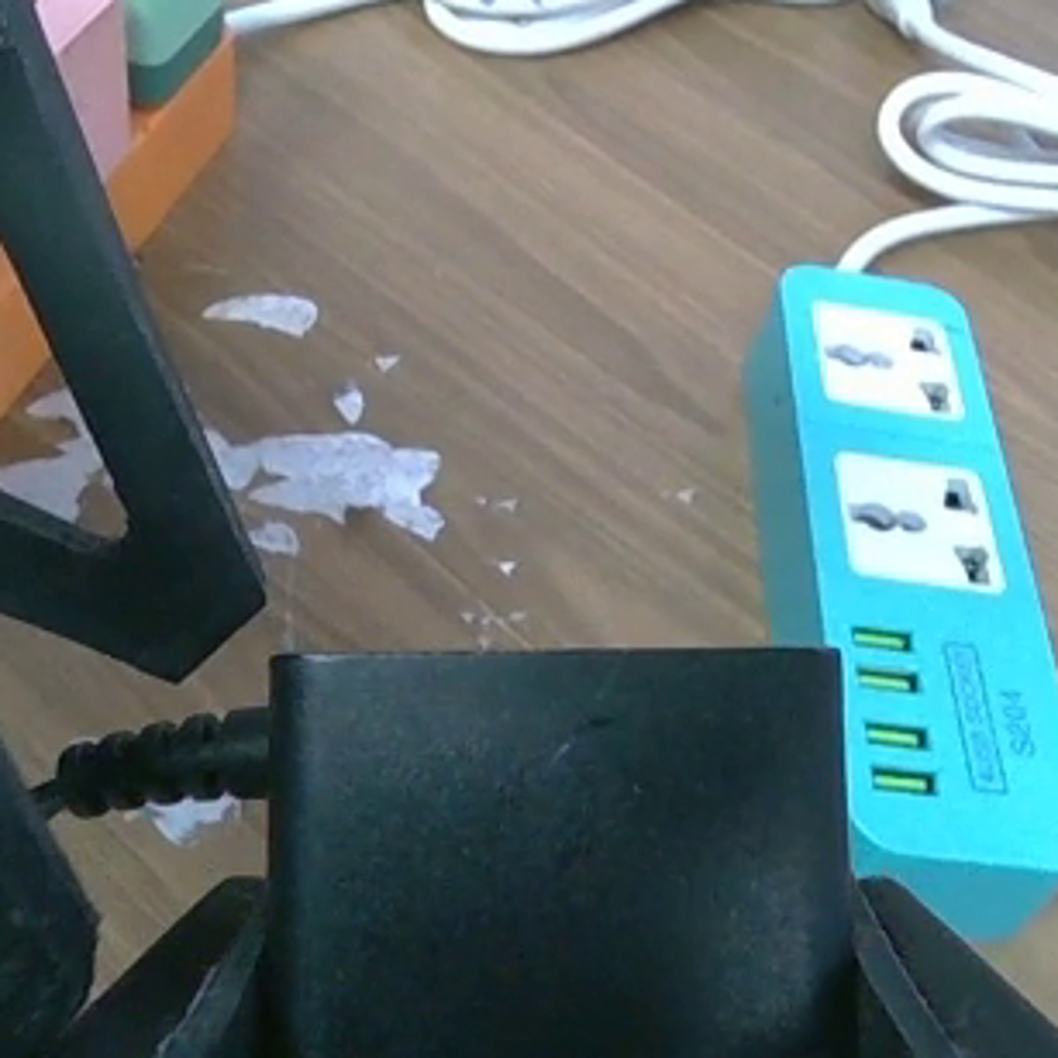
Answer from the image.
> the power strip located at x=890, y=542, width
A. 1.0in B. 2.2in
B. 2.2in
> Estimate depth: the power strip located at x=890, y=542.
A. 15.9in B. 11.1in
B. 11.1in
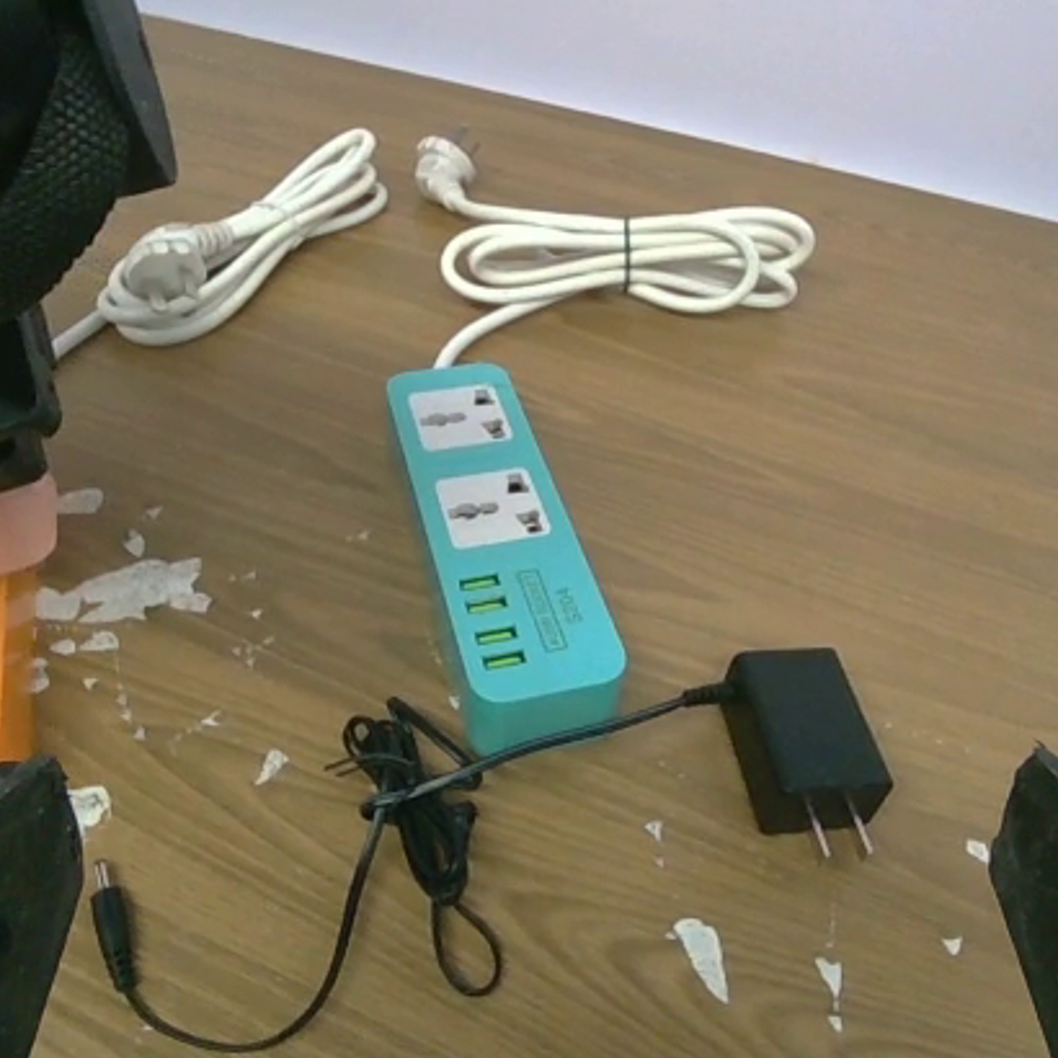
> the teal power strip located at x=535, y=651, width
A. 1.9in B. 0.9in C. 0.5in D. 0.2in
A. 1.9in
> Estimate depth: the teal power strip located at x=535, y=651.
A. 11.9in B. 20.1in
A. 11.9in
